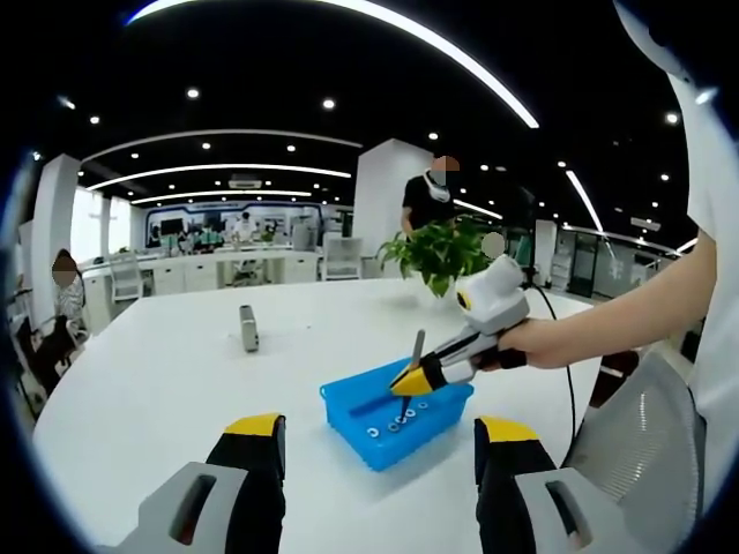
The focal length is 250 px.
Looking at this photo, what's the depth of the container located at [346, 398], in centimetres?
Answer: About 29.9 cm
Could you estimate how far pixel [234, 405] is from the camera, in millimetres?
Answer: About 280 mm
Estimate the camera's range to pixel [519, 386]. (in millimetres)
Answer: About 379 mm
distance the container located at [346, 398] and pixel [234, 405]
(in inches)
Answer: About 6.6 in
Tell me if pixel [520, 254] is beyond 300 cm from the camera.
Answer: No
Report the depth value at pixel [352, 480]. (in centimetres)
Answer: About 19.9 cm
